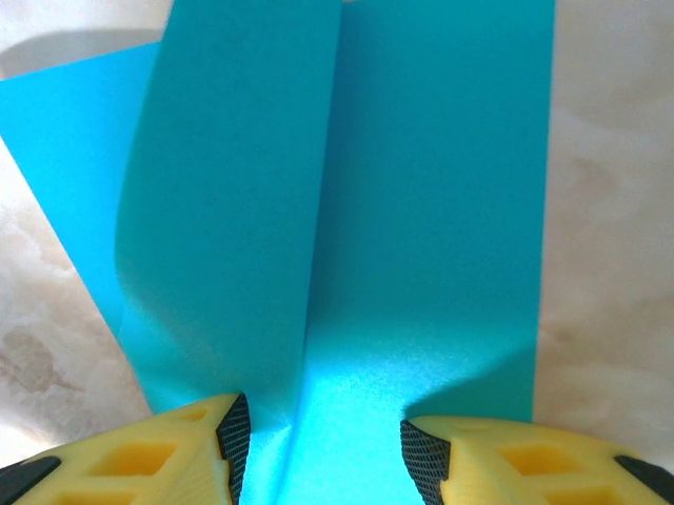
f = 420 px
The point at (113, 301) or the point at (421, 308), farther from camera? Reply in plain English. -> It would be the point at (113, 301).
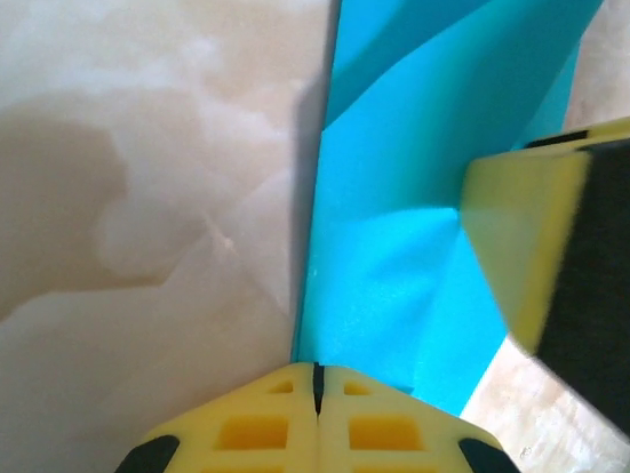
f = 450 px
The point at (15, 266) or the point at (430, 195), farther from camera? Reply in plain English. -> It would be the point at (430, 195).
